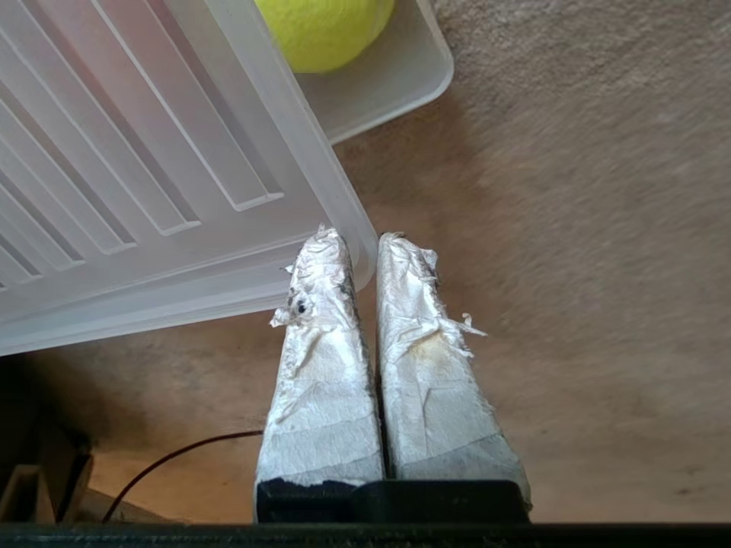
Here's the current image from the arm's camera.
The distance from the fuzzy yellow-green tennis ball near (320, 30) to pixel (571, 40) is 122 millimeters.
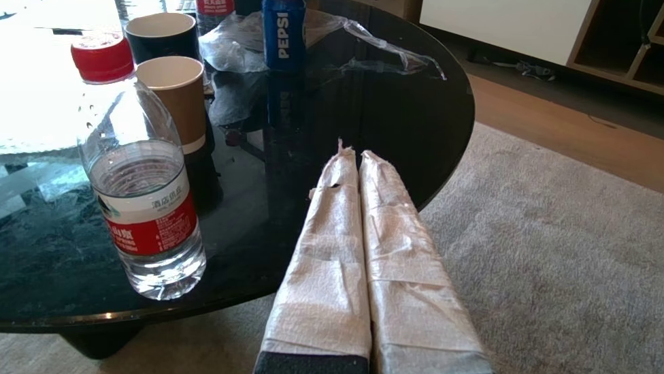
The distance from pixel (546, 209) to the round black worktop near (396, 121) is 686 millimeters.
